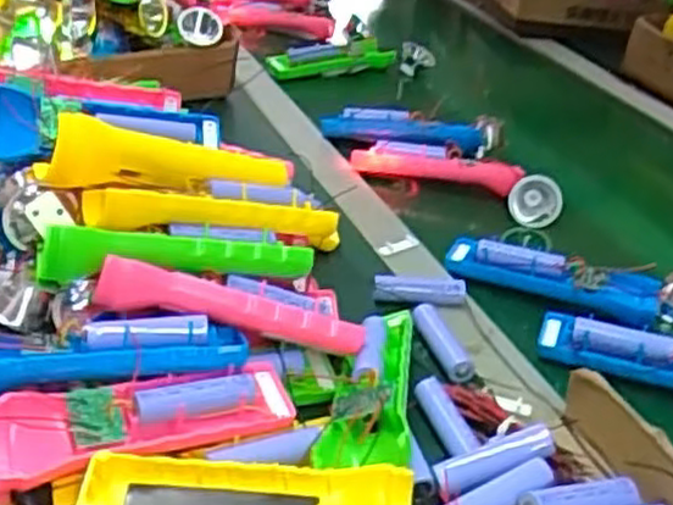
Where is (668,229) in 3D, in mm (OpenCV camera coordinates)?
(425, -29, 1126)

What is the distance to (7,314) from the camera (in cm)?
49.6

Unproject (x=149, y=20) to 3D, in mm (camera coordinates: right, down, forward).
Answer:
(-193, -239, 889)

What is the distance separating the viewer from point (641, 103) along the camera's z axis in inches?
41.04

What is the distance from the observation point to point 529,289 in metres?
0.652

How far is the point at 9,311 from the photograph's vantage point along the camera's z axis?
1.626 ft

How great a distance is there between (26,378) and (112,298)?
0.215ft

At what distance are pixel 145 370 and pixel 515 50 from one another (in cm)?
87.8

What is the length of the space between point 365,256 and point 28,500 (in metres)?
0.341

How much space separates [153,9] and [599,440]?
2.031 ft

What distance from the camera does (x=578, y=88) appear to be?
3.660 feet

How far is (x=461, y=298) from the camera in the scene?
2.077 feet

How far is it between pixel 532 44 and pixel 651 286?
619mm

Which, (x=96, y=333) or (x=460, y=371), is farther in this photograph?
(x=460, y=371)

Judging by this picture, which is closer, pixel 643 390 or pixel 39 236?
pixel 39 236

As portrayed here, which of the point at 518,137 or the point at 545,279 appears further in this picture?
the point at 518,137

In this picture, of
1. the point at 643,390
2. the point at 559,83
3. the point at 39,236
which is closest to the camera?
the point at 39,236

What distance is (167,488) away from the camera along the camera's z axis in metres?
0.436

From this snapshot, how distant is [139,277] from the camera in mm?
490

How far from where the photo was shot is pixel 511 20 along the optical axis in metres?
1.204

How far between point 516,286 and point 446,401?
158 mm

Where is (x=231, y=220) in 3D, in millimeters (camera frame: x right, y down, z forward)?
(-65, -20, 534)

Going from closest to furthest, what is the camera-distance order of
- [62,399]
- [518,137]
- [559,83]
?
1. [62,399]
2. [559,83]
3. [518,137]
